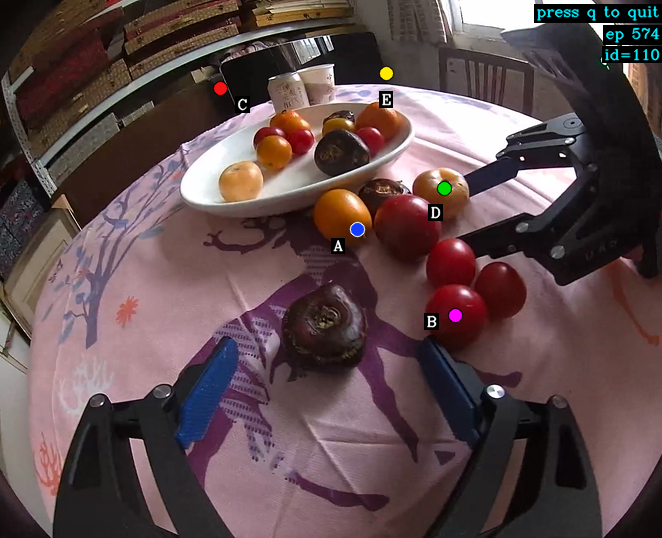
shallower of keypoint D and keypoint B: Keypoint B.
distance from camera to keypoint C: 84.0 centimetres.
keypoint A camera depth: 15.2 centimetres.
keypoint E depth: 124.0 centimetres.
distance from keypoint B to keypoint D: 9.2 centimetres.
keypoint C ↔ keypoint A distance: 116.2 centimetres.
